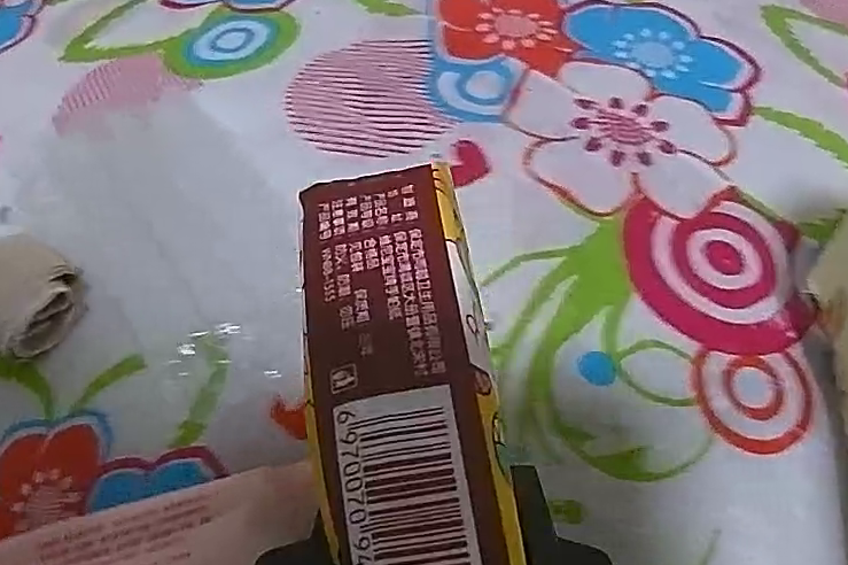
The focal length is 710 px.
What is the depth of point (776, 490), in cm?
12.9
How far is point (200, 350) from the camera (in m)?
0.15
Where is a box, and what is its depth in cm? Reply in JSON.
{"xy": [405, 428], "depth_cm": 8.2}
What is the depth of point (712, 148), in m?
0.19
